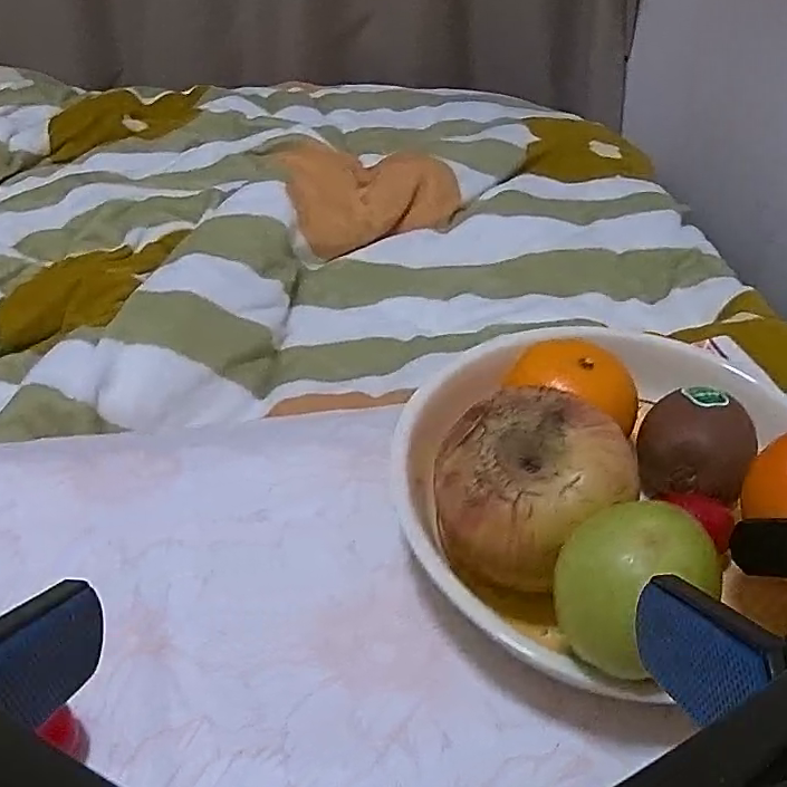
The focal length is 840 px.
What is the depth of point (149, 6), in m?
1.258
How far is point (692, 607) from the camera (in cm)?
12.4
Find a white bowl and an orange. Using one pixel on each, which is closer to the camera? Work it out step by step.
White bowl: pixel (658, 362), depth ≈ 37.9 cm
Orange: pixel (577, 367), depth ≈ 32.9 cm
Comparison: 32.9 < 37.9
Answer: orange
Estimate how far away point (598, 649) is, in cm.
22.7
